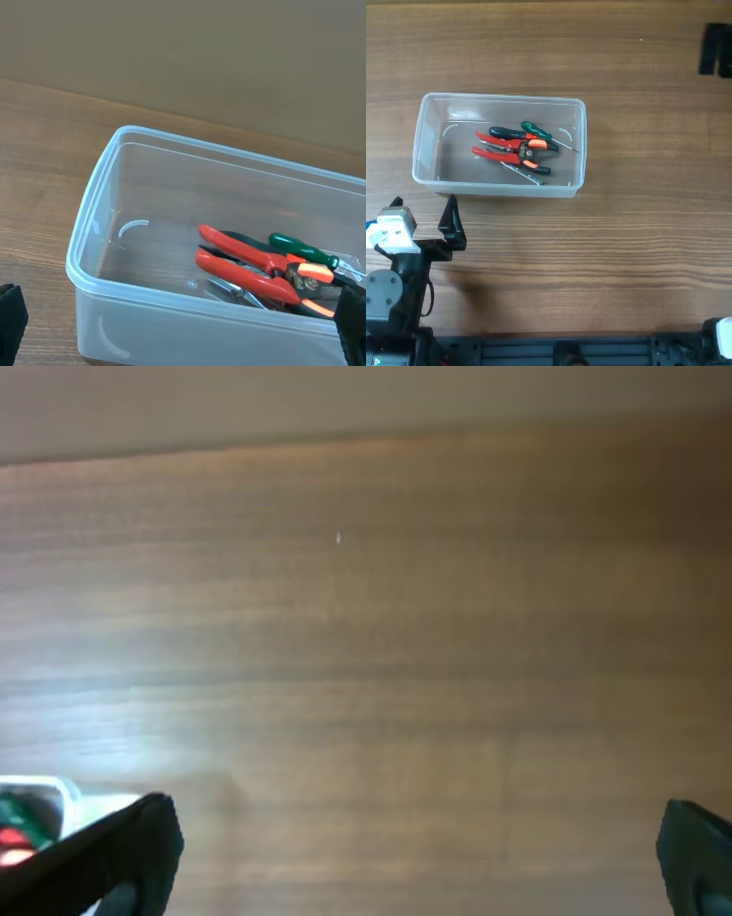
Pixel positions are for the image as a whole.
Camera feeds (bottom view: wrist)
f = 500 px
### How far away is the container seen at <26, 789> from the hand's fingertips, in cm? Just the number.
43.6

